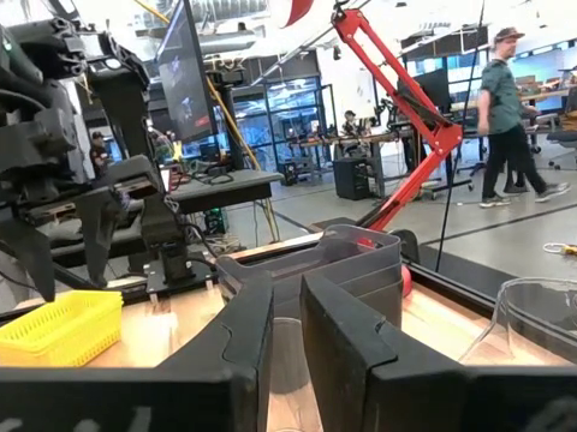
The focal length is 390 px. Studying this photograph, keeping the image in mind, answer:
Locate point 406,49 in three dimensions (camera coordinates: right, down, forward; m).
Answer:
(1.353, -1.920, 4.614)

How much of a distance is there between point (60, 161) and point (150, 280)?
1.648 ft

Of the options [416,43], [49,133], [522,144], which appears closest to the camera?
[49,133]

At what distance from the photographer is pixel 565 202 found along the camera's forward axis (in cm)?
350.1

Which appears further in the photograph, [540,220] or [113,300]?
[540,220]

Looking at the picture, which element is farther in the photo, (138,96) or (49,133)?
(138,96)

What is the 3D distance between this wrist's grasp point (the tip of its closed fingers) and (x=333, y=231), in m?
0.469

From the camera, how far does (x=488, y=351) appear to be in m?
0.441

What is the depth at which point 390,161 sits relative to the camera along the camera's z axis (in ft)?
15.225

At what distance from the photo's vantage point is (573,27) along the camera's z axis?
174.22 inches

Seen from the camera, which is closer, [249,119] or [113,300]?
[113,300]

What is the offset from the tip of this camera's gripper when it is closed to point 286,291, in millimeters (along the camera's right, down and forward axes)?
(-4, 58, 289)

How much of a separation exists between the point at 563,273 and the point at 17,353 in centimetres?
256.4

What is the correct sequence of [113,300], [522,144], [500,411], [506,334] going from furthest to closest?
[522,144] → [113,300] → [506,334] → [500,411]

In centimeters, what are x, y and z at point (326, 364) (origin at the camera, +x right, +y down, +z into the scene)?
(0.8, 3.2, 8.4)

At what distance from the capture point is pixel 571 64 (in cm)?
451.9

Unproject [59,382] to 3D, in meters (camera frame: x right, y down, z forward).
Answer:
(-0.021, 0.015, 0.033)

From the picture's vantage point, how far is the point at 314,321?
92mm

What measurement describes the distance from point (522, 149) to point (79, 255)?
3921 mm

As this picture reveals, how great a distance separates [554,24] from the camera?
14.829ft

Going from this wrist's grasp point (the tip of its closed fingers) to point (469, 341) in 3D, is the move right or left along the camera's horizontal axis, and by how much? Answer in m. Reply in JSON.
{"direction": "right", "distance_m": 0.206}

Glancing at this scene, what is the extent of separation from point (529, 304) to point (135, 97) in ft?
2.070

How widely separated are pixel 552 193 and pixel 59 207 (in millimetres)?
4372

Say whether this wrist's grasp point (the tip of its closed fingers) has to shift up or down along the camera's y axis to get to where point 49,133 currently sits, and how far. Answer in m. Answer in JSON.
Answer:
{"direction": "up", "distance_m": 0.085}

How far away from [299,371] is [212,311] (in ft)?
0.889

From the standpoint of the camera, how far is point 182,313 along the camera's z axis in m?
0.648

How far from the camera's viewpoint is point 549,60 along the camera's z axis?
466.0 cm
